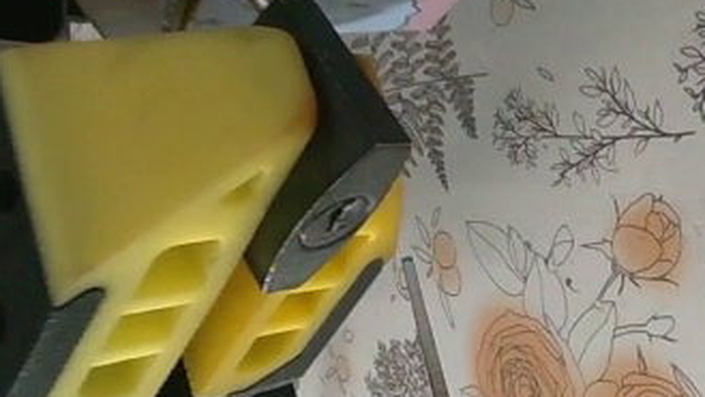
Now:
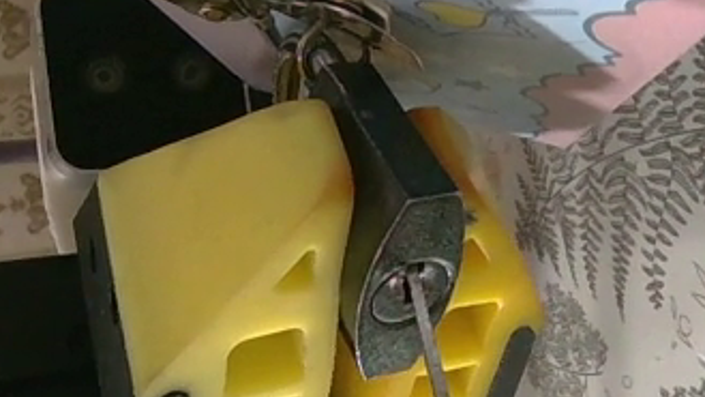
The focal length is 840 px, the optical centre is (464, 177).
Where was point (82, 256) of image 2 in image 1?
moved
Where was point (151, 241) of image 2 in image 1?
moved
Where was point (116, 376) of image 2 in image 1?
moved
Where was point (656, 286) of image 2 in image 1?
hidden
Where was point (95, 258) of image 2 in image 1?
moved
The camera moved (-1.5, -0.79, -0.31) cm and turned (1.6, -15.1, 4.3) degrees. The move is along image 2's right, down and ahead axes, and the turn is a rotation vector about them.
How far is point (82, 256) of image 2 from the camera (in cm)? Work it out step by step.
In image 1: it moved, so can't triangulate
Estimated depth ≈ 13.3 cm
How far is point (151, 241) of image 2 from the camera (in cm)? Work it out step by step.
In image 1: it moved, so can't triangulate
Estimated depth ≈ 10.5 cm
